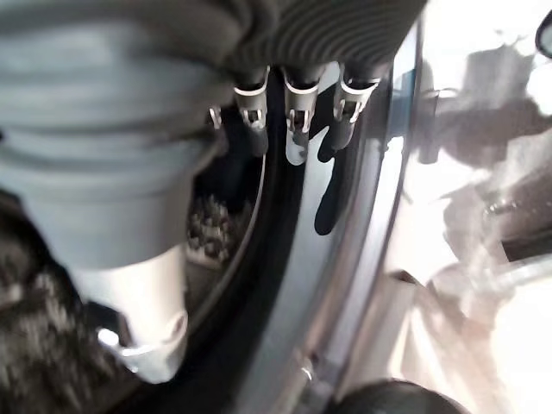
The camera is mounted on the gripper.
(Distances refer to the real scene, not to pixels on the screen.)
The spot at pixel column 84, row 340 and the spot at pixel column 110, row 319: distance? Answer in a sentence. The direct distance between the spot at pixel column 84, row 340 and the spot at pixel column 110, row 319 works out to 11.2 cm.
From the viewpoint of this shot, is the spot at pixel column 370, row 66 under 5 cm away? Nope
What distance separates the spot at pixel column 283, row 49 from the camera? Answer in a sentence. The spot at pixel column 283, row 49 appears at a camera distance of 6.4 cm.
